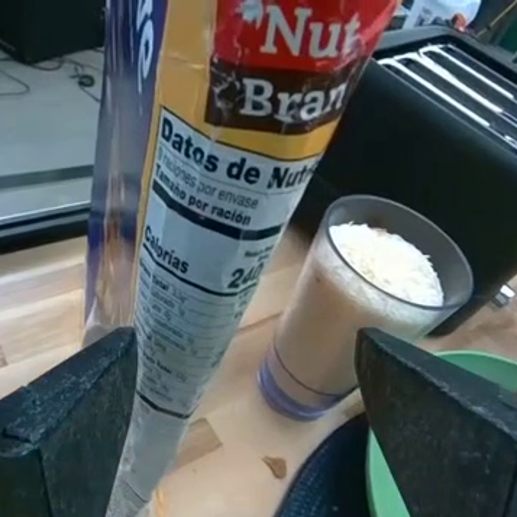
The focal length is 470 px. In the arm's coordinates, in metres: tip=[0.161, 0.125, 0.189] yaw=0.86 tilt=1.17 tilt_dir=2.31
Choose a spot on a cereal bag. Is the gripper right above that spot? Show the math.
Cereal bag: at (230, 217)
Spot straight below the gripper: below the image
Offset right in the image ≈ -0.016 m
Offset up in the image ≈ -0.003 m
Image right, in the arm's axes = (cos(yaw), sin(yaw)) = (cos(0.86), sin(0.86)) = (0.652, 0.758)
Image up, in the arm's axes = (-sin(yaw), cos(yaw)) = (-0.758, 0.652)
Move = offset right × image right + offset up × image up = -0.016 × (0.652, 0.758) + (-0.003) × (-0.758, 0.652) = (-0.008, -0.014) m
New position = tip + move = (0.161, 0.125) + (-0.008, -0.014) = (0.153, 0.111) m
Length of the move = √((-0.008)² + (-0.014)²) = 0.016 m
Lined up (within 0.02 m)? 0.016 < 0.02, so yes
